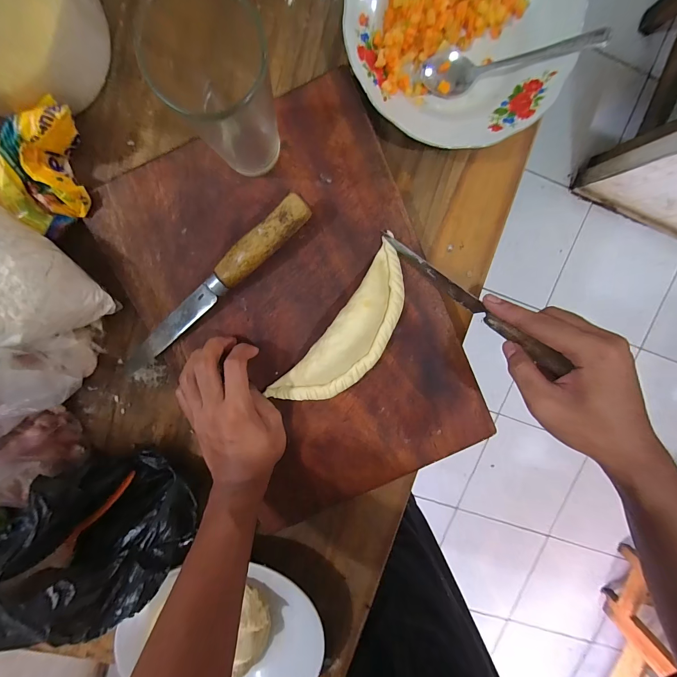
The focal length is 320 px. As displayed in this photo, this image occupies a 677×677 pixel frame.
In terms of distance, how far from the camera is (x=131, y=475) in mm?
351

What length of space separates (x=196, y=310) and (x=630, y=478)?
0.38 metres

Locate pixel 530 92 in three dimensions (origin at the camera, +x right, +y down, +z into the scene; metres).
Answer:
(0.174, -0.224, 0.294)

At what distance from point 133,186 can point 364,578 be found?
49.9cm

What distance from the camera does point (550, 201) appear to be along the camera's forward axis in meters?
1.03

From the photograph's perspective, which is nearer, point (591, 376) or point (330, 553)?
point (591, 376)

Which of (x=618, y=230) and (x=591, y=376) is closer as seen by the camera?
(x=591, y=376)

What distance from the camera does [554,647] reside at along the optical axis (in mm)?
1337

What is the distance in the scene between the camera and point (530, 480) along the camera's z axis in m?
1.27

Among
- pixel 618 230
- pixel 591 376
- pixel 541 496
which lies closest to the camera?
pixel 591 376

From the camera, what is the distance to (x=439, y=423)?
0.35 m

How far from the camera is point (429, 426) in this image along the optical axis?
13.89 inches

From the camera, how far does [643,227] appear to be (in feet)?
3.41

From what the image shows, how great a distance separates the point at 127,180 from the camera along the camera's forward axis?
11.78 inches

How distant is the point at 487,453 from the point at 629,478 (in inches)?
42.05

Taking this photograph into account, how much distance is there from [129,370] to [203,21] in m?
0.33

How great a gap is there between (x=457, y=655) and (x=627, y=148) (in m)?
1.17

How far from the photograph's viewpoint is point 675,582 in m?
0.24

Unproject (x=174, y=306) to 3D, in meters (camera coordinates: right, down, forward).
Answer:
(-0.162, -0.032, 0.320)

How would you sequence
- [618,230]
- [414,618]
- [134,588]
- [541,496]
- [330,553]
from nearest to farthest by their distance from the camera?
[134,588] → [330,553] → [414,618] → [618,230] → [541,496]

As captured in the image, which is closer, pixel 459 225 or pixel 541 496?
pixel 459 225

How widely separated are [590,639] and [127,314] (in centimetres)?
197.7

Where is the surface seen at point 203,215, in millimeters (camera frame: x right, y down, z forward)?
(-128, -117, 307)
